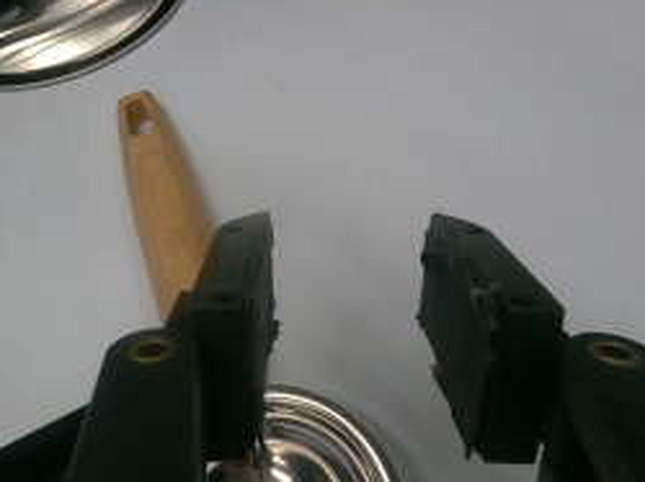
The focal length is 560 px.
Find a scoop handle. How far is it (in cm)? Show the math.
Pixel: (161, 192)
Opposite edges: (131, 210), (201, 192)
Size in pixels = √((201 − 131)² + (210 − 192)²) = 72 px
Actual size ≈ 2.5 cm
Distance from the camera = focal length × actual size ÷ size in pixels = 560 × 2.5 ÷ 72 = 19.4 cm
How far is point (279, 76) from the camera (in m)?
0.240
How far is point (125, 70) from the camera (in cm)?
24.9
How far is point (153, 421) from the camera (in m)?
0.060
